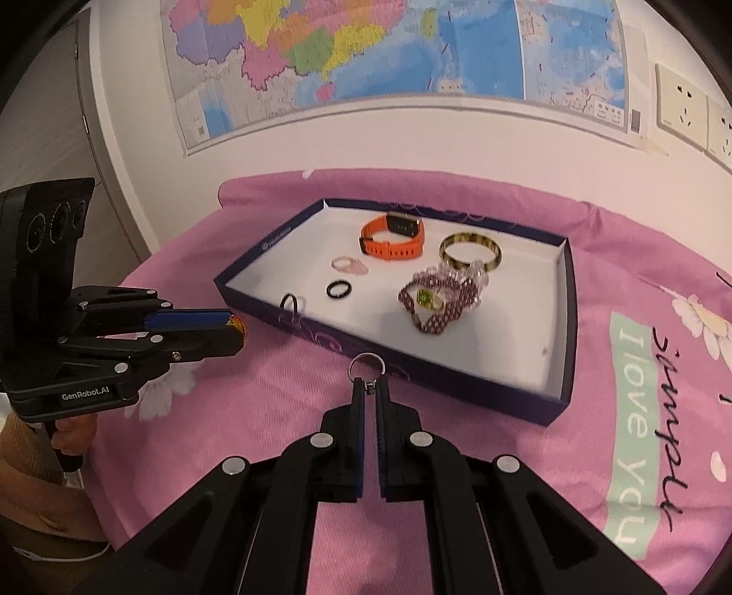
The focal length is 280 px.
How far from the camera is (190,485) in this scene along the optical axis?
0.133 meters

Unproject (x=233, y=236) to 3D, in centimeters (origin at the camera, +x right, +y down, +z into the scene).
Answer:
(-20.7, -12.3, 38.5)

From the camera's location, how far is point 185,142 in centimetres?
52.2

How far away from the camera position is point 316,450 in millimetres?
74

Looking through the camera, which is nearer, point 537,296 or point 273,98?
point 537,296

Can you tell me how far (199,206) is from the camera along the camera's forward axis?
0.689m

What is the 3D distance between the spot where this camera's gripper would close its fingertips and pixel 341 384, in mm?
57

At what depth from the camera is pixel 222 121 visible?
1.421ft

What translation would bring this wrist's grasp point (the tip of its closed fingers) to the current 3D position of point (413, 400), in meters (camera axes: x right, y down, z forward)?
(0.027, 0.016, 0.036)

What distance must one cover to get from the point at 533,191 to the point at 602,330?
199 millimetres

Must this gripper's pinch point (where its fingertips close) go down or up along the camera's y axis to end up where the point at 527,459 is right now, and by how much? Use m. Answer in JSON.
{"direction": "down", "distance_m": 0.044}

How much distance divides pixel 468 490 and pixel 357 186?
1.349 feet

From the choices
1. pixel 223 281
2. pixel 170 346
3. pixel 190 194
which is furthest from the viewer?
pixel 190 194

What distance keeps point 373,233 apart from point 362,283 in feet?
0.271

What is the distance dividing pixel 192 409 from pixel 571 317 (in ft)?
0.941

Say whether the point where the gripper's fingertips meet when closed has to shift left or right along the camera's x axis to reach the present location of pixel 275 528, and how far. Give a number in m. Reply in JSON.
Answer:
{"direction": "left", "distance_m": 0.021}

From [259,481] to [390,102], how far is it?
0.408m

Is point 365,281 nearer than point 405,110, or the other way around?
point 365,281

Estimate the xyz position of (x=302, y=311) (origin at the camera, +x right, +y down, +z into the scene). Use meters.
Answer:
(-0.056, -0.004, 0.234)

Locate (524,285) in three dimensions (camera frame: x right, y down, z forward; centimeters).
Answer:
(13.9, -2.7, 22.0)

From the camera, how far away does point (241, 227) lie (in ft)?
1.333

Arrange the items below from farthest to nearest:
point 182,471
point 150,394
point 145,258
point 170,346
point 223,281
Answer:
1. point 145,258
2. point 223,281
3. point 150,394
4. point 182,471
5. point 170,346

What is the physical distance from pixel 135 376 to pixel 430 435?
122 millimetres

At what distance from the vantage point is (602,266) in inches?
8.30

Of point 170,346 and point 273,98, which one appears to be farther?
point 273,98

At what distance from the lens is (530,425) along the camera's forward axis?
0.451ft

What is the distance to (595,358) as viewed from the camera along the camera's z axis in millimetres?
157
